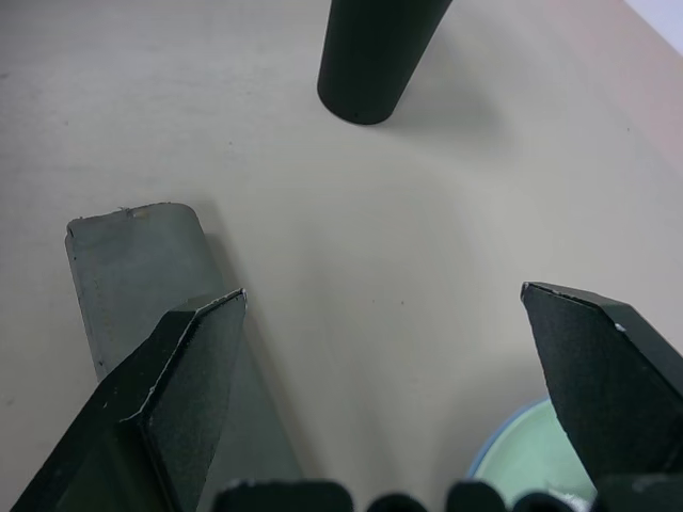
Q: I need to know which is nearer the camera, the spot at <407, 432> or the spot at <338, 236>.
(a) the spot at <407, 432>
(b) the spot at <338, 236>
A: a
Q: Checking: how far is the spot at <407, 366> from my camera right now?
(a) 122 millimeters
(b) 203 millimeters
(c) 339 millimeters
A: b
Q: Measure the spot at <299, 93> to the spot at <338, 236>, straight line.
(a) 218 millimeters
(b) 62 millimeters
(c) 117 millimeters
A: c
Q: Does the spot at <400, 346> lie farther from the camera than the spot at <258, 403>?
(a) Yes
(b) No
A: a
Q: How much deeper does the spot at <299, 93> sit in the image than the spot at <345, 61>?
(a) 67 millimeters
(b) 39 millimeters
A: b
